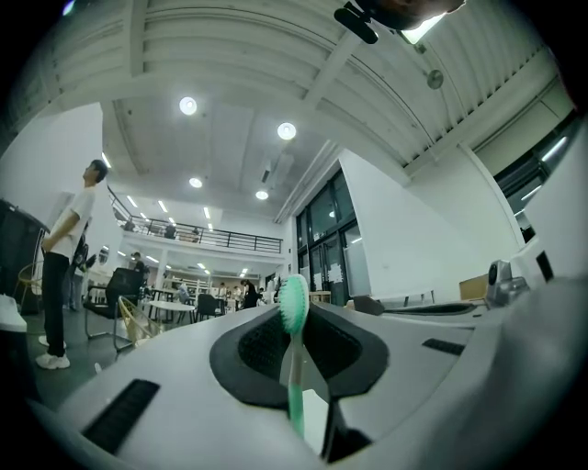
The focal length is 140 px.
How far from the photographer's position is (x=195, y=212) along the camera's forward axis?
5.737 m

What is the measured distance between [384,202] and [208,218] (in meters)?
6.859

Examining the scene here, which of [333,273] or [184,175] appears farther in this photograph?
[184,175]

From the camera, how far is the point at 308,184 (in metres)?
4.976

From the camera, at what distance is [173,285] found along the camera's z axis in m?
4.963

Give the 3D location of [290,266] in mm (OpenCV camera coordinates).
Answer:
(-161, 1362, 5655)

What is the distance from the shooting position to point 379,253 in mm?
2213

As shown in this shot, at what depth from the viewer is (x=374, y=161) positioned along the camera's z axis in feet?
4.919

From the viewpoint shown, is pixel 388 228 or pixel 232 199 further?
pixel 232 199

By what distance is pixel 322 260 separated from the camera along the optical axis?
13.618 ft

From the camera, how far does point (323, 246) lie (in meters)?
4.270

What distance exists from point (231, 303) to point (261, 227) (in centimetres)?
407.4

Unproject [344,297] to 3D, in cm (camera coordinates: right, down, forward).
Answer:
(122.9, 156.8, 310.7)

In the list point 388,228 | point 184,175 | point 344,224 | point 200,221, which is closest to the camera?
point 388,228

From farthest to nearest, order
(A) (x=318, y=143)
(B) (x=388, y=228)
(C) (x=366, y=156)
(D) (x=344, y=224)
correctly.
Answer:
(A) (x=318, y=143) → (D) (x=344, y=224) → (B) (x=388, y=228) → (C) (x=366, y=156)

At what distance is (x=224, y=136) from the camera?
3.761 m

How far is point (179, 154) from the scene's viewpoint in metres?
3.951

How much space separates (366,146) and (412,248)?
1592 mm

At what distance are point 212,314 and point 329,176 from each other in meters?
4.810

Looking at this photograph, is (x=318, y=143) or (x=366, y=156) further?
(x=318, y=143)

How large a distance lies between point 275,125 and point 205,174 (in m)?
3.558

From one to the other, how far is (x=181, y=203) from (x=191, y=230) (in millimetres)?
1512

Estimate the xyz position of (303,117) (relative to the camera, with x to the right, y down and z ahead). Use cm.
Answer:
(8.4, -109.6, 106.8)
